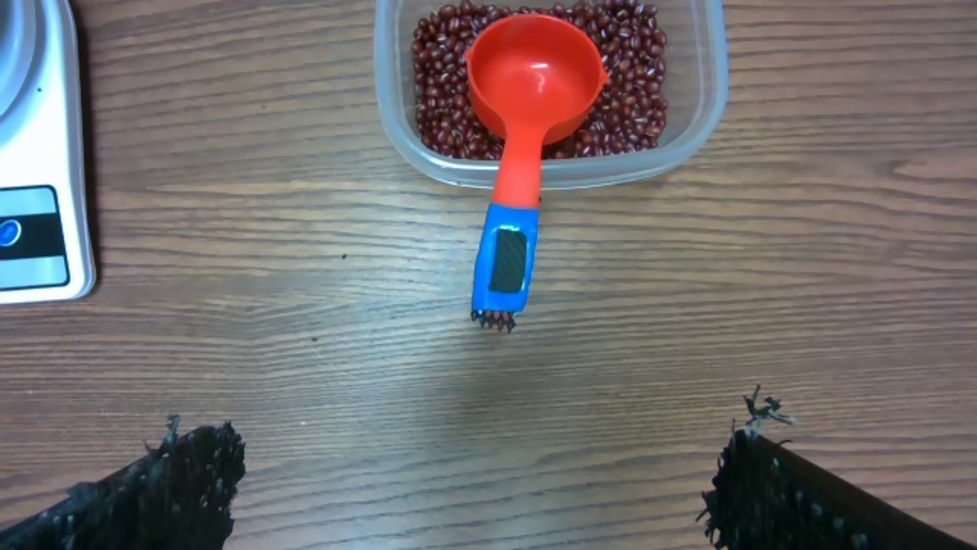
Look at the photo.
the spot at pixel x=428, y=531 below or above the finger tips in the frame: Below.
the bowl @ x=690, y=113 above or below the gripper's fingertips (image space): Above.
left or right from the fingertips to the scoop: Right.
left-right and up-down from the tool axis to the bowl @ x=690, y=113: Right 9.8 cm, then up 4.2 cm.
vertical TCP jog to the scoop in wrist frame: Up 5.7 cm.
